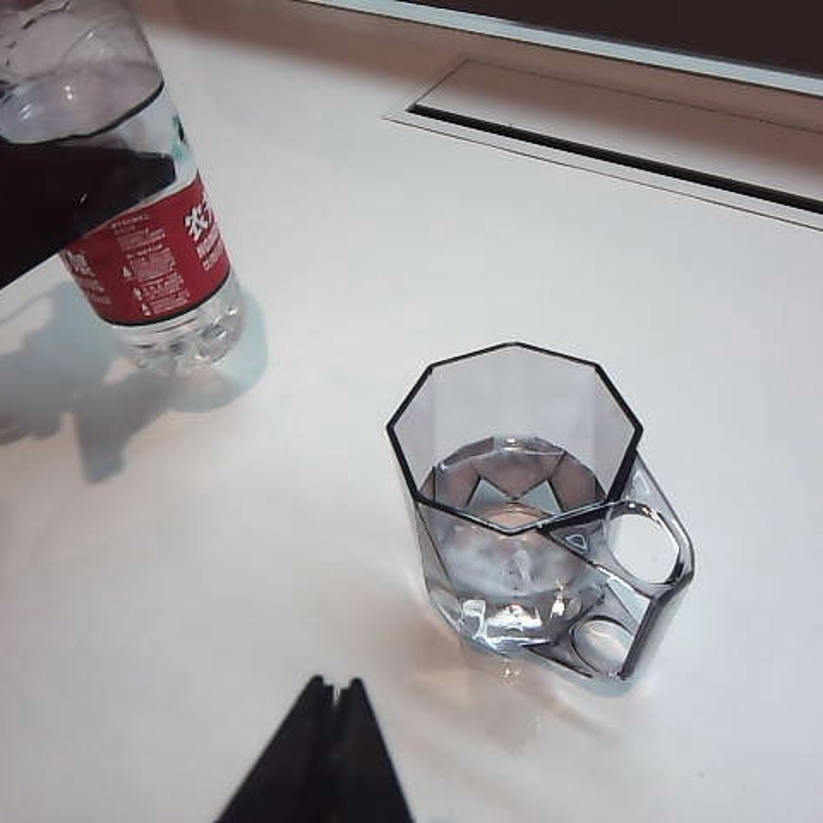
Is the bottle rightward of where the gripper currently is? True or false?
false
find the forward offset of the bottle from the fingertips along the tool axis
Looks like 23.3cm.
In the camera's picture, would you move the gripper up or down to point at the bottle?
Move up in the image.
